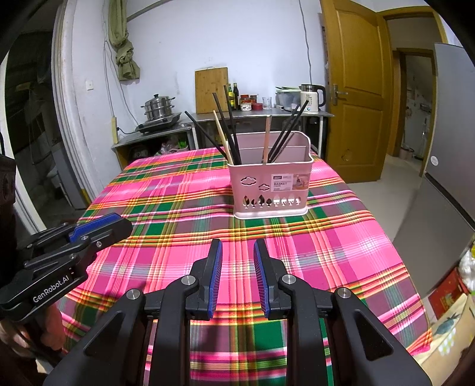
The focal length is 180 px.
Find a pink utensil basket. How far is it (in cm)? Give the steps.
Position in the image: (274, 189)
Edges: (230, 177), (310, 172)
Size in the image = √((310 − 230)² + (177 − 172)²) = 80 px
Real size ≈ 13.9 cm
Distance from the camera = focal length × real size / size in the image = 180 × 13.9 / 80 = 31.3 cm
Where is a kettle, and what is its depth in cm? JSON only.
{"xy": [309, 91], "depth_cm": 112.4}
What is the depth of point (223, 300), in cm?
21.8
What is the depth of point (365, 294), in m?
0.184
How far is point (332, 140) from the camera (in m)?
1.412
